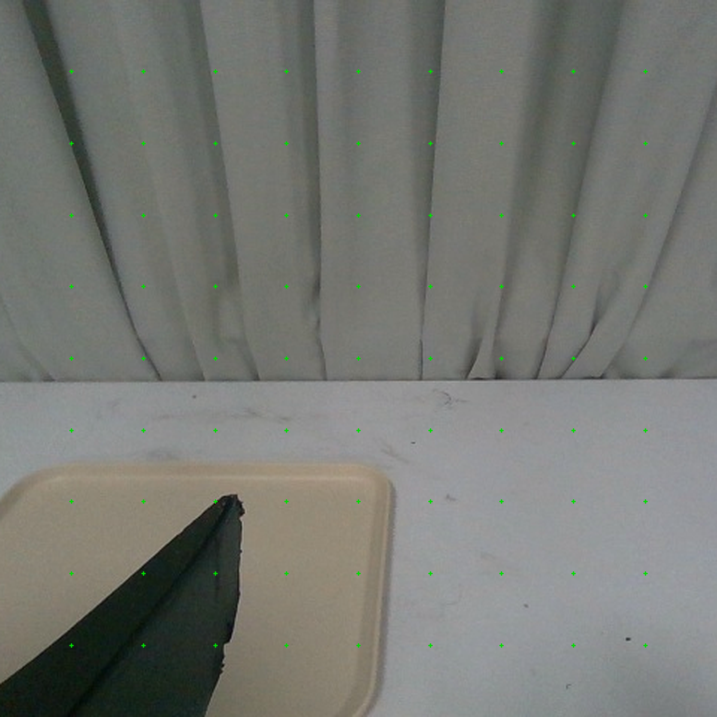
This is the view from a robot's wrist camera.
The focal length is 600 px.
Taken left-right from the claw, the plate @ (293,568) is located 9 centimetres to the left.
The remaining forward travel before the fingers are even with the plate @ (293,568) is 21 centimetres.
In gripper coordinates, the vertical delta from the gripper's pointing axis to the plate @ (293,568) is 26 centimetres down.
